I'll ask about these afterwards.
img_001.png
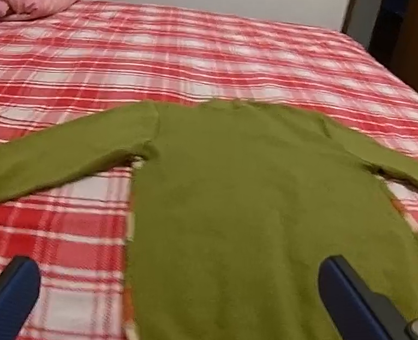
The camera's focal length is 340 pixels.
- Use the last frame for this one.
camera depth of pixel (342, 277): 10.0 cm
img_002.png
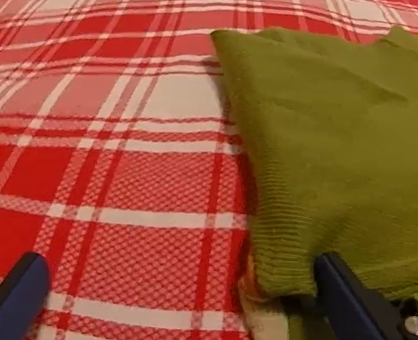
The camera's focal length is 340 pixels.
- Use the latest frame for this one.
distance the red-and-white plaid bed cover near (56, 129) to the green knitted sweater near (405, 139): 19.4 cm
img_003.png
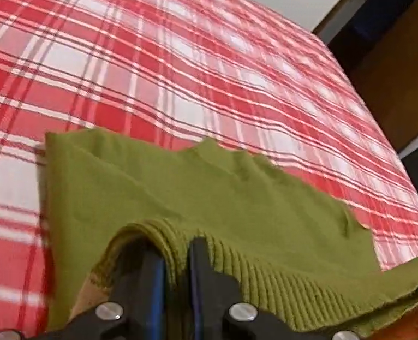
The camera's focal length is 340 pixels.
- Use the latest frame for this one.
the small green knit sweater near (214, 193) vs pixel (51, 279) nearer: pixel (51, 279)
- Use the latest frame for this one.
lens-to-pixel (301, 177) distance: 46.1 cm
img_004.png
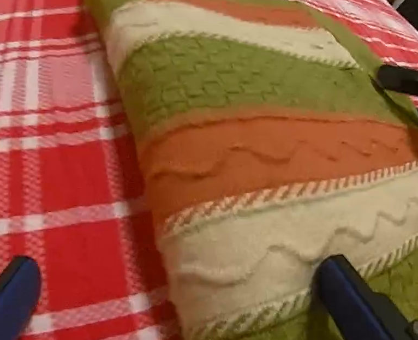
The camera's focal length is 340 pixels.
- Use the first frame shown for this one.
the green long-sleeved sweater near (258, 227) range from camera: 39.0 cm
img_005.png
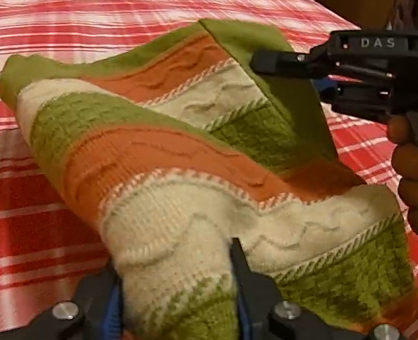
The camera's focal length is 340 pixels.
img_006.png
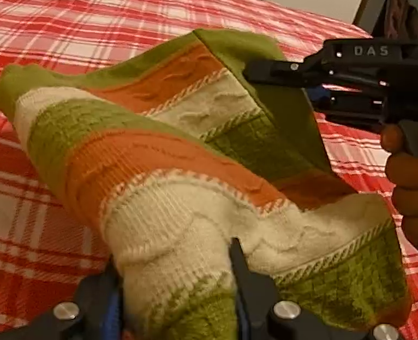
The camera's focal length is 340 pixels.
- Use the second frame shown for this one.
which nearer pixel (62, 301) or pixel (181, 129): pixel (62, 301)
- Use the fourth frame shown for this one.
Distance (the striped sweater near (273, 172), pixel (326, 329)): 6.2 cm
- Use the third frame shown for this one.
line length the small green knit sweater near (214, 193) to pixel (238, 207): 3.0 cm
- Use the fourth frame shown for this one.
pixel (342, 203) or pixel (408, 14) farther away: pixel (408, 14)
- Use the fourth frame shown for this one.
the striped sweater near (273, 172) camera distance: 12.3 cm
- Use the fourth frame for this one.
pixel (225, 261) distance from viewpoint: 10.3 cm
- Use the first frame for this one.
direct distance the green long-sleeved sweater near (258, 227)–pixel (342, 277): 29.2 cm
